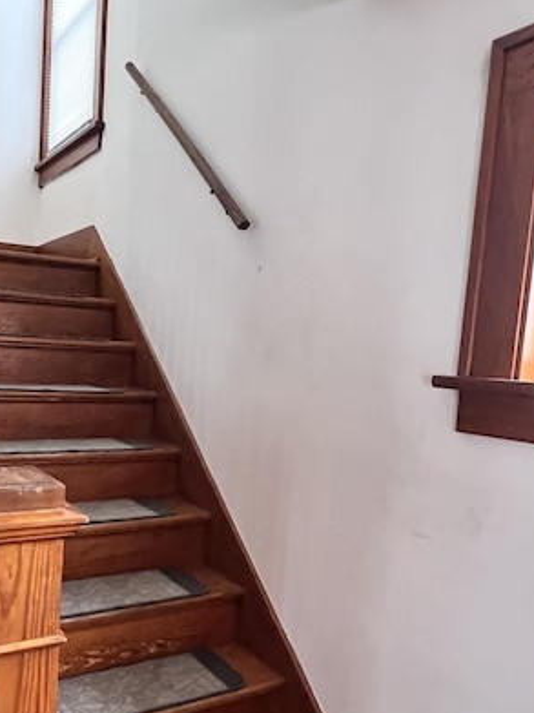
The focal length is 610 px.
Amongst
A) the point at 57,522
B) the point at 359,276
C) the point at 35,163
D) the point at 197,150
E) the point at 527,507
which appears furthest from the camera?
the point at 35,163

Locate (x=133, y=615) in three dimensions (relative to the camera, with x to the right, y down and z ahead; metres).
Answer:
(-0.36, 0.70, 1.53)

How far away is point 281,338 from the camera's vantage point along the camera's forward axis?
5.64 feet

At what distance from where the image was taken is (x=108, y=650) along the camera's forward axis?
1496 millimetres

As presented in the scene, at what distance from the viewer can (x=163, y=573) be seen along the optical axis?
5.79 feet

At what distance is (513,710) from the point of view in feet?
3.84

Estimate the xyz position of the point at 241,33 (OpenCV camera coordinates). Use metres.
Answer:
(-0.11, -0.97, 1.98)

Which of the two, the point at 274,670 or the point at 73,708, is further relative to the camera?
the point at 274,670

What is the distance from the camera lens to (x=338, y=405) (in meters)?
1.54

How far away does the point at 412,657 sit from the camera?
133 cm

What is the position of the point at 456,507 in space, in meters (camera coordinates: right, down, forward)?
(0.36, 0.31, 1.29)

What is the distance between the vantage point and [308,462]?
160cm

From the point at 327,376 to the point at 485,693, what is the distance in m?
0.74

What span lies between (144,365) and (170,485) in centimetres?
51

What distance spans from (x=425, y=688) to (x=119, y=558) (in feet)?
2.86

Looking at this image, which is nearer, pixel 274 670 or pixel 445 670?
pixel 445 670

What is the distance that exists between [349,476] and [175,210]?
121cm

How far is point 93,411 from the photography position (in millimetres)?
2048

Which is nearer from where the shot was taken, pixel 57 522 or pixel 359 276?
pixel 57 522

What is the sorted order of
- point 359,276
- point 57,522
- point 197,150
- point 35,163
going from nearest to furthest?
1. point 57,522
2. point 359,276
3. point 197,150
4. point 35,163

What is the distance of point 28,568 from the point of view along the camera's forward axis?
706 mm

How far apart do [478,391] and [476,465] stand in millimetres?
146

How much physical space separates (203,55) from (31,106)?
66.3 inches
